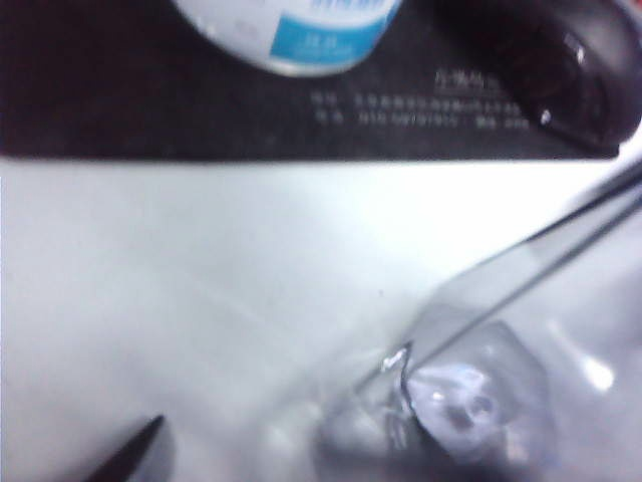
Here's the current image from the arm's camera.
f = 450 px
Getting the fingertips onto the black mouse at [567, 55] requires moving 0.104 meters right, 0.056 meters up and 0.135 meters forward.
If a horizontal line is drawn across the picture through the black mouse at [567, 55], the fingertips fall below it.
